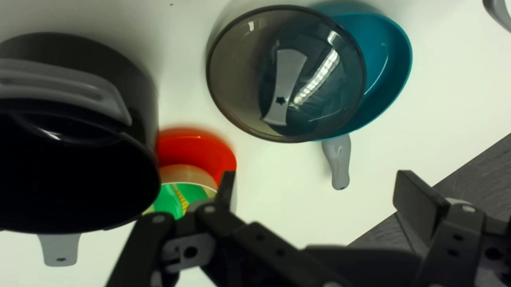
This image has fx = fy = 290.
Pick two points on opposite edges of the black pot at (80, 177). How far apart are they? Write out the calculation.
Actual size: about 12.8 cm
Opposite edges: (80, 37), (80, 232)
Size in the image = 232 - 37 = 195 px
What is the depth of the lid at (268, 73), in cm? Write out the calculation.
Actual size: about 11.0 cm
Opposite edges: (206, 73), (365, 73)
Size in the image = 365 - 206 = 159 px
Depth = focal length * actual size / size in the image = 290 * 11.0 / 159 = 20.1 cm
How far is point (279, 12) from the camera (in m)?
0.18
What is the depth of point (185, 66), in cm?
21.2
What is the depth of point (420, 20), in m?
0.22
